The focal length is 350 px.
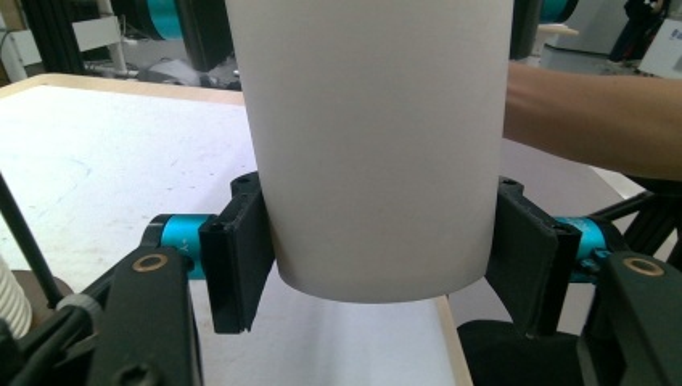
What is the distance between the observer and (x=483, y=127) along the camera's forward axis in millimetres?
63

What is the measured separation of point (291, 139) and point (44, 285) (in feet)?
0.665

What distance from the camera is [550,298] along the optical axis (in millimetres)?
66

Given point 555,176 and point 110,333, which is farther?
point 555,176

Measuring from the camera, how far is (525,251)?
0.069 m

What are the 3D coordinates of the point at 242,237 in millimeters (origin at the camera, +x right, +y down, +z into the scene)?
(-20, 9, 69)

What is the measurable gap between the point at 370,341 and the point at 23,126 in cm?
44.5

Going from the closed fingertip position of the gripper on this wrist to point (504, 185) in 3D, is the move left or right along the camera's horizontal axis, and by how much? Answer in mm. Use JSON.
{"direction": "right", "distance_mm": 28}

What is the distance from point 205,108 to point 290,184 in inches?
18.63

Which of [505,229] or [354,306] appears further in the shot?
[354,306]

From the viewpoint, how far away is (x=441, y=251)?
66mm

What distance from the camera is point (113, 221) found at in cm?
27.4

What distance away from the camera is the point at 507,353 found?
0.339 metres

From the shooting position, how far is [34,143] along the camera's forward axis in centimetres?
36.0

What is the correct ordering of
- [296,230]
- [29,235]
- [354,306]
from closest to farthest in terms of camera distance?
1. [296,230]
2. [29,235]
3. [354,306]

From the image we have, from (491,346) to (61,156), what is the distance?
1.533ft

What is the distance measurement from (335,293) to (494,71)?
0.051 metres

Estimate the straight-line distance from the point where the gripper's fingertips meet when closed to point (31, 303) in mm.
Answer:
206

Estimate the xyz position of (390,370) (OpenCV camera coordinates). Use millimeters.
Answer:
(28, 101, 197)

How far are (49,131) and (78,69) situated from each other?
3.441ft

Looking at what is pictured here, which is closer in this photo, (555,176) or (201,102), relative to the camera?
(201,102)

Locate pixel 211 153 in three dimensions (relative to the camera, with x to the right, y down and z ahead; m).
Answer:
(-0.142, -0.043, 0.383)

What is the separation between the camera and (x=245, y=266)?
0.232ft

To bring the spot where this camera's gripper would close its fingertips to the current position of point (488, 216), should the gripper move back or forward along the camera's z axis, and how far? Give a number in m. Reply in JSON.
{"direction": "back", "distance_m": 0.042}

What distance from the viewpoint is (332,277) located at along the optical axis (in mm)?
68

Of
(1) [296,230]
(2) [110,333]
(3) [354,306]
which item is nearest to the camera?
(2) [110,333]

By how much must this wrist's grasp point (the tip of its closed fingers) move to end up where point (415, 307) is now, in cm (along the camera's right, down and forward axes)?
(4.1, 7.0, 12.2)
